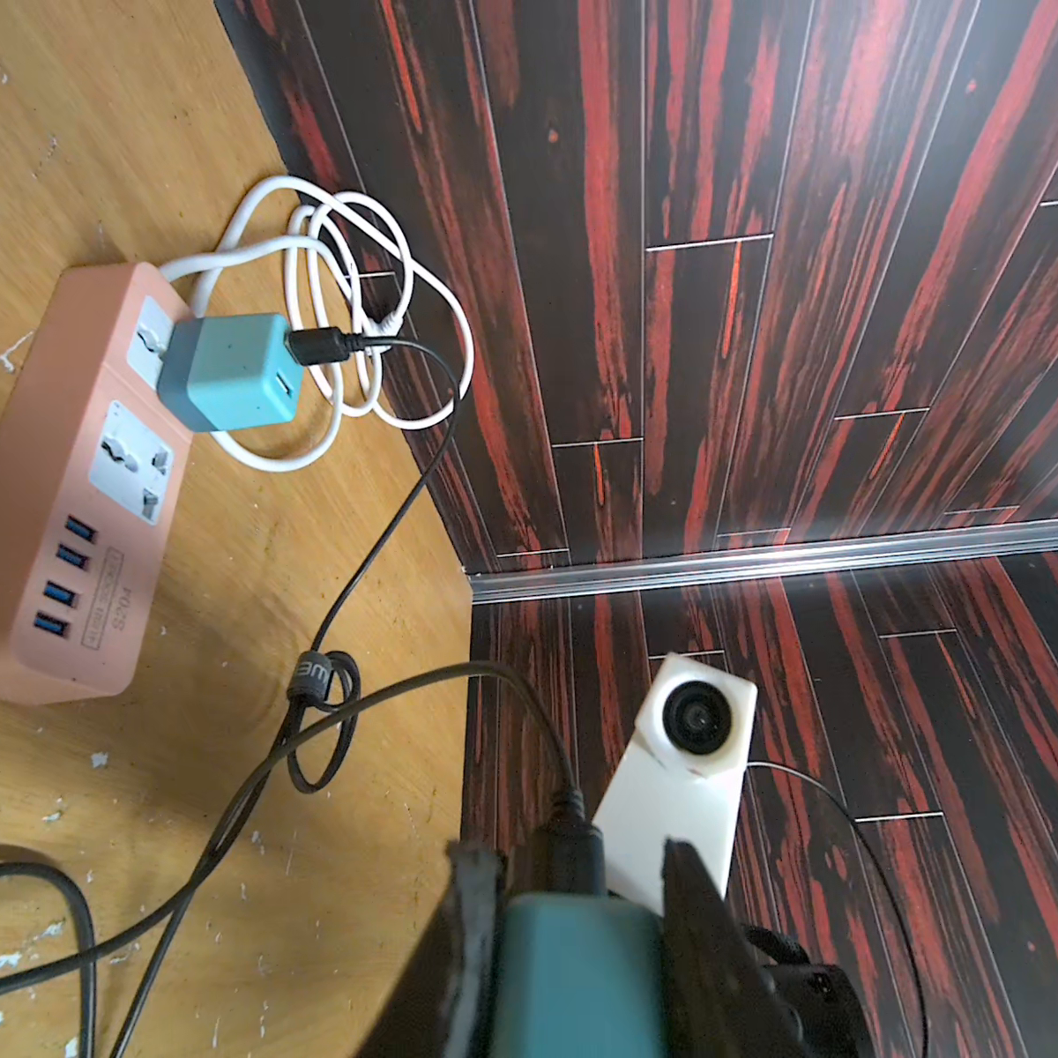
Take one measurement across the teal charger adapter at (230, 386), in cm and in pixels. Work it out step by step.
Physical span ≈ 4.5 cm
Edge pixels: (224, 316), (234, 429)
Apparent span = √((234 - 224)² + (429 - 316)²) = 113 px
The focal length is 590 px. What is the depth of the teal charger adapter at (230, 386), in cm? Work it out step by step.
Depth = focal length × physical span / apparent span = 590 × 4.5 / 113 = 23.5 cm
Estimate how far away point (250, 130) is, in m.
0.376
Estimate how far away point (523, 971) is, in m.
0.066
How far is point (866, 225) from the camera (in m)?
0.502
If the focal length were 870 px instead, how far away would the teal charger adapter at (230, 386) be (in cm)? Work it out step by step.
Depth = focal length × physical span / apparent span = 870 × 4.5 / 113 = 34.6 cm
